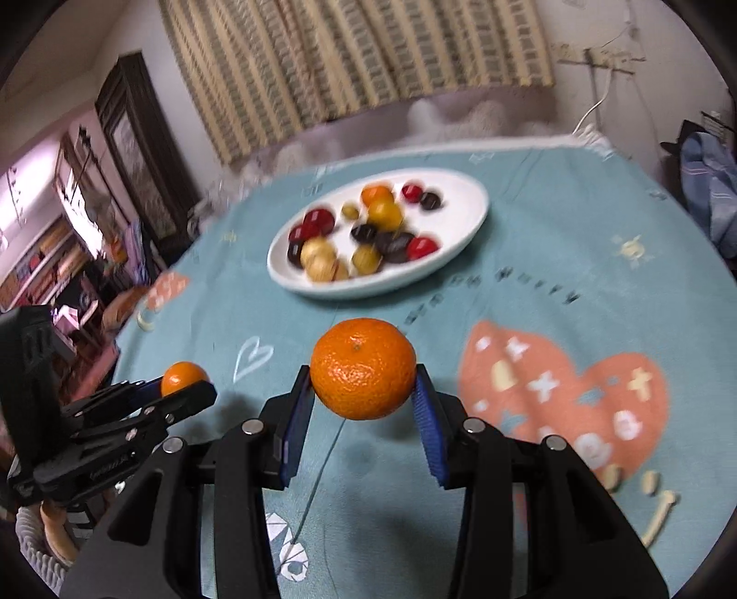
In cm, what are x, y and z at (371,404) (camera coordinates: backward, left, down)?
(-10.5, -0.2, 4.0)

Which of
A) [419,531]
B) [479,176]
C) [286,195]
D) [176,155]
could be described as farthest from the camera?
[176,155]

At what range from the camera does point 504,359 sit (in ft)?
0.515

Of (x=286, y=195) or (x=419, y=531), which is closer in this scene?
(x=419, y=531)

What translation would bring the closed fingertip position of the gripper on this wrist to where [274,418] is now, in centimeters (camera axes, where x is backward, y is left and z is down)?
(4.4, 3.1, 0.2)

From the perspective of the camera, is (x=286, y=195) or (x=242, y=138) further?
(x=242, y=138)

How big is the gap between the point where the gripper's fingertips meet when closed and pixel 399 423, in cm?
5.3

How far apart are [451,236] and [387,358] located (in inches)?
8.08

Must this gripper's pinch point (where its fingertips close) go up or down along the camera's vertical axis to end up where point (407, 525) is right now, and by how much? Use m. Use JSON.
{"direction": "down", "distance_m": 0.080}

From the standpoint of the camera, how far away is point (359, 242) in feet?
0.993

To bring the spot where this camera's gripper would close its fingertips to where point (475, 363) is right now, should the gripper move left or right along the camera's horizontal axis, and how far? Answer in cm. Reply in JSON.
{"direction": "right", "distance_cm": 7.0}

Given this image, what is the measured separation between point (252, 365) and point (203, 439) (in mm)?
85

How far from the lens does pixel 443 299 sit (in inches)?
8.85

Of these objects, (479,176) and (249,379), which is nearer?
(249,379)

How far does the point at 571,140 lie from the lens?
1.221 feet

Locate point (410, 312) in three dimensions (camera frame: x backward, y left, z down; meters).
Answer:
(-0.228, -0.037, 0.009)

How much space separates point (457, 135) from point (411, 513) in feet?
3.634

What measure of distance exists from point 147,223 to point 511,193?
2.098 metres

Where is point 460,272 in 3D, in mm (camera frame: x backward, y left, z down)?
(-239, -84, -25)

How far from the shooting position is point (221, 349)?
0.898ft

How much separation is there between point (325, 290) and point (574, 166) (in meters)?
0.396

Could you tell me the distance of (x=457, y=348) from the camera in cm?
18.7

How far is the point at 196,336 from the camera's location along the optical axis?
1.000 ft

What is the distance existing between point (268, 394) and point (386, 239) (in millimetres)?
175

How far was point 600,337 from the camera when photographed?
0.463ft

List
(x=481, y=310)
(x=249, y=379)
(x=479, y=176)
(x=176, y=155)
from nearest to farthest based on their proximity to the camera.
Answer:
(x=481, y=310) < (x=249, y=379) < (x=479, y=176) < (x=176, y=155)

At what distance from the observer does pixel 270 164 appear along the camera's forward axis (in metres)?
1.209
